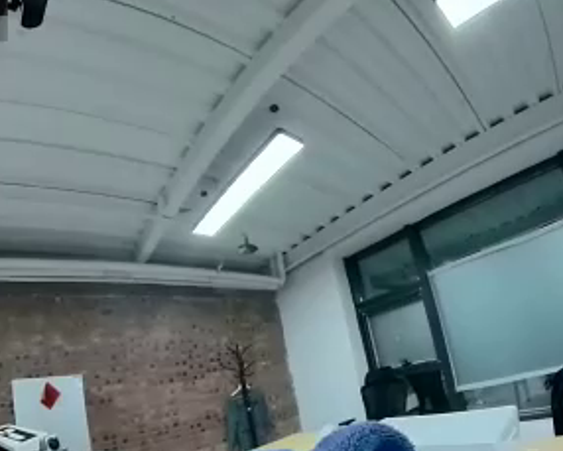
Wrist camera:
Query: I want to know how far the white box at (473,434) is from the camera. [metres]
Result: around 0.45 metres
Query: What distance separates the surface at (69,123) from the camera? [metres]
Result: around 1.79 metres
Query: From the camera, how far is the surface at (182,219)? [metres]
Result: around 2.99 metres
Query: Estimate how far from the lens the surface at (101,101) is. [metres]
Result: around 1.75 metres
Query: Range to the surface at (184,398)? [metres]
Result: around 2.80 metres
Query: I want to know how far the surface at (87,97) is from the camera. [metres]
Result: around 1.69 metres
